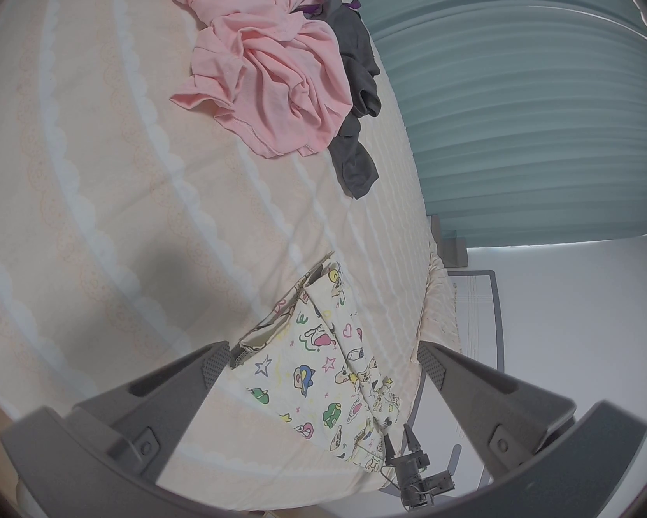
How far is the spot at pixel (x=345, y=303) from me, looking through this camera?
Its depth is about 29.9cm.
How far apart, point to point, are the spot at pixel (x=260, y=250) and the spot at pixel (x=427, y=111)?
That's roughly 143.4cm.
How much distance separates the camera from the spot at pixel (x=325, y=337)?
26.1cm from the camera.
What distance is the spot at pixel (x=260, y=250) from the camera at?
Estimated at 20.3cm.
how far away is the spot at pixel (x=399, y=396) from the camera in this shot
65.0cm from the camera.
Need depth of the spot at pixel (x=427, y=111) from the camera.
The camera is 101.0cm from the spot at pixel (x=427, y=111).
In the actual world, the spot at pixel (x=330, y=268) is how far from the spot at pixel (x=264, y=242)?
~9.6cm
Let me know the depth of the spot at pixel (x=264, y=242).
20.8cm from the camera.
